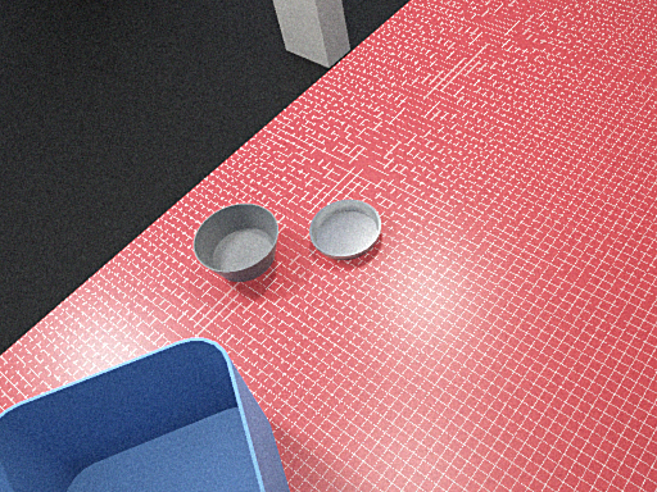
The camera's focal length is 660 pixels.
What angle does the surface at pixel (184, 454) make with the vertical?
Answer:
90°
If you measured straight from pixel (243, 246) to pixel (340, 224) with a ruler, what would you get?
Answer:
11.6 cm
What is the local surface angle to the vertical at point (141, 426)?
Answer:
0°
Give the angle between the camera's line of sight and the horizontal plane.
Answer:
52°
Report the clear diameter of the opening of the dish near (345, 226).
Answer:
7.8 cm
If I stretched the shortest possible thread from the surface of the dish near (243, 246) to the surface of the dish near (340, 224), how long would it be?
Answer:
3.6 cm
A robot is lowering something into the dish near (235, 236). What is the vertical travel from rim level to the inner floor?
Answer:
3.2 cm
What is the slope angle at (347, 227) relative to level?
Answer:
0°
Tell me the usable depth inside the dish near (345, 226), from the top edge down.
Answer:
1.2 cm
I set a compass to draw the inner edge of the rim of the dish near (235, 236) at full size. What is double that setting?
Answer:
9.4 cm
